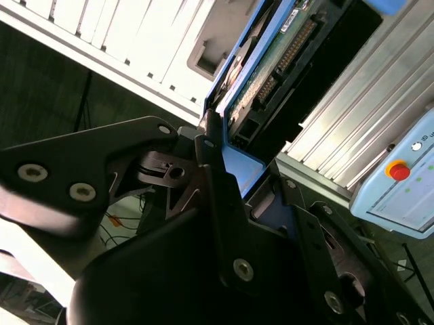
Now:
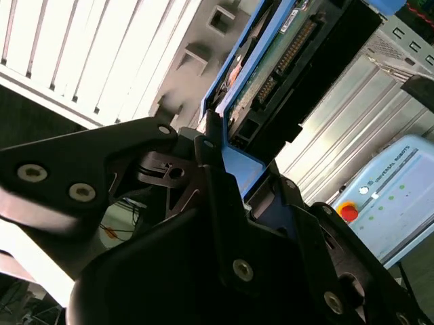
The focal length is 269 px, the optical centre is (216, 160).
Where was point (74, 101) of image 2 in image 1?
[103, 50]
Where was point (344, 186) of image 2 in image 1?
[393, 144]
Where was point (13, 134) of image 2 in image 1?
[11, 119]
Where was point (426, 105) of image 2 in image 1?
out of view
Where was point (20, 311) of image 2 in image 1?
[21, 305]
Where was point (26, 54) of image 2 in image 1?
out of view
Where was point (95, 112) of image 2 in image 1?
[126, 63]
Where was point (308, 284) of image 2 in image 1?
on the gripper
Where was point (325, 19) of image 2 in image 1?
moved
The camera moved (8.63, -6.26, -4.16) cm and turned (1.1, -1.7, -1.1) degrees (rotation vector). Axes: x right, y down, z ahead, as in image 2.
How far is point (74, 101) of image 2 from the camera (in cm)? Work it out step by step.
Match in image 1: (103, 50)
Lens distortion: small
With the camera's turn undone = (103, 50) rotated by (-1.1, 1.7, 1.1) degrees = (115, 55)
Disparity in y = 55 - 101 = -46 px
Pixels from centre = 55 - 160 = -105 px
Depth = (focal length × move down - pixels from centre × move ahead) / disparity = (269 × (-6.26) - (-105) × (-4.16)) / (-46) = (-1683.94 - 436.8) / (-46) = -2120.74 / (-46) = 46.1 cm
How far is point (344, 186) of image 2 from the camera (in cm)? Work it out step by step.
Match in image 1: (393, 144)
Lens distortion: small
With the camera's turn undone = (393, 144) rotated by (-1.1, 1.7, 1.1) degrees = (405, 152)
Disparity in x = 405 - 344 = 61 px
Pixels from centre = 405 - 216 = 189 px
Depth = (focal length × move right - pixels from centre × move ahead) / disparity = (269 × 8.63 - 189 × (-4.16)) / 61 = (2321.47 - (-786.24)) / 61 = 3107.71 / 61 = 50.9 cm
